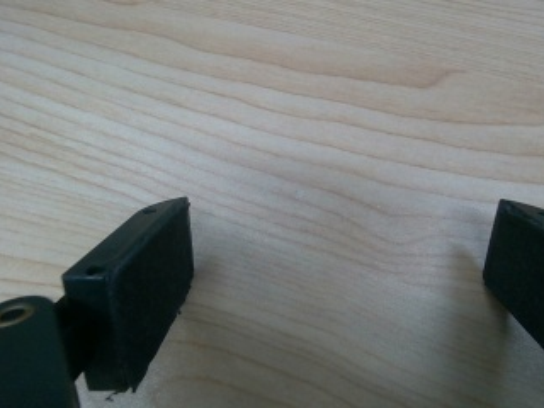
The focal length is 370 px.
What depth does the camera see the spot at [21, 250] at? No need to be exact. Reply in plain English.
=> The spot at [21, 250] sits 114 millimetres from the camera.
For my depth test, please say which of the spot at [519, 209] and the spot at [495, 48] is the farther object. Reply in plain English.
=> In terms of distance to the camera, between the spot at [519, 209] and the spot at [495, 48] the larger belongs to the spot at [495, 48].
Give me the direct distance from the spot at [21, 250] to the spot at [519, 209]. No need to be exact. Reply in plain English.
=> The spot at [21, 250] and the spot at [519, 209] sit about 134 millimetres from each other.
